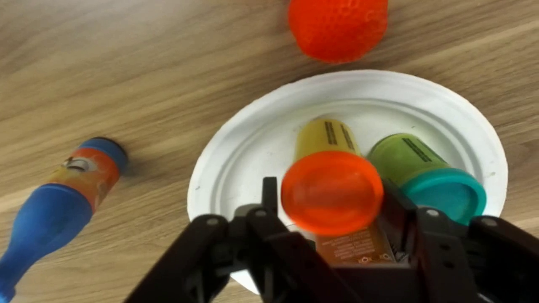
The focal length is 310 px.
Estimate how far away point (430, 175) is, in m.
0.15
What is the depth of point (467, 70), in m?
0.18
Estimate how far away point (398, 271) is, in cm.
9.4
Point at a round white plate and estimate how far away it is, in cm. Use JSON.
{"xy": [388, 103], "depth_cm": 17.6}
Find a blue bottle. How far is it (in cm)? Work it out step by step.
Pixel: (59, 207)
Opposite edges: (30, 194), (73, 238)
Span in the image = √((73 − 30)² + (238 − 194)²) = 62 px
Real span ≈ 3.2 cm
Distance = focal length × real span ÷ span in the image = 310 × 3.2 ÷ 62 = 16.0 cm
